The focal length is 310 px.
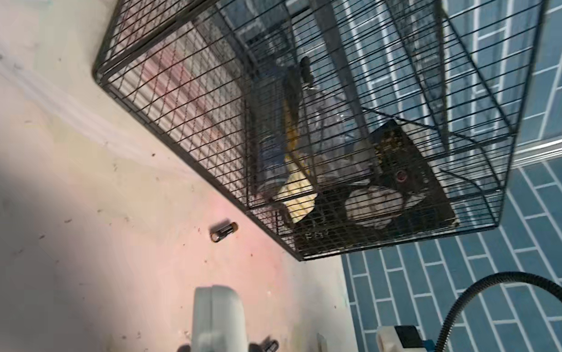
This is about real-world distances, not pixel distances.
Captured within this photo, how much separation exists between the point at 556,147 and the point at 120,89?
2.991ft

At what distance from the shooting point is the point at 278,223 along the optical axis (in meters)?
0.45

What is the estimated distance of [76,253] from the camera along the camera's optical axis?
0.497 ft

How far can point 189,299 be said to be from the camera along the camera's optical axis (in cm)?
23.3

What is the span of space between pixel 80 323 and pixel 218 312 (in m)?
0.12

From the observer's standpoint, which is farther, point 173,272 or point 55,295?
point 173,272

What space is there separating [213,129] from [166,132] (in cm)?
9.1

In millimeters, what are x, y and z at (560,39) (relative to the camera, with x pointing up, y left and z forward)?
(204, -431, 602)

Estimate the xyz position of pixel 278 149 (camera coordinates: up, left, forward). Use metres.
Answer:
(0.030, 0.007, 0.395)

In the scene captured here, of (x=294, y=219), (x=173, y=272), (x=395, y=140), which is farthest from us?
(x=395, y=140)

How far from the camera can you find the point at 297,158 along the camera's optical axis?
0.38m

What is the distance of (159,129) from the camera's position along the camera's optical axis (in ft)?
0.80

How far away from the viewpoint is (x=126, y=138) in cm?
21.2

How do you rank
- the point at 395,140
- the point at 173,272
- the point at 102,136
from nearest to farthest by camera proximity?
the point at 102,136
the point at 173,272
the point at 395,140

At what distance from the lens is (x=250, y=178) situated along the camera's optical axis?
1.296ft

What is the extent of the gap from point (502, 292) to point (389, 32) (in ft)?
1.79

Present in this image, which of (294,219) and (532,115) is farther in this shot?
(532,115)

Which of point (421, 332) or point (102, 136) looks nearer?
point (102, 136)

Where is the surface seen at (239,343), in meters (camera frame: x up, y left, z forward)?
(-0.037, 0.010, 0.072)

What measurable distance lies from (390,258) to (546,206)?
315 mm

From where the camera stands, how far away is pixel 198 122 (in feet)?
1.02

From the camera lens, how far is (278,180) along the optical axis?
37.3 centimetres

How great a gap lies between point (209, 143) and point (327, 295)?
40.4 centimetres
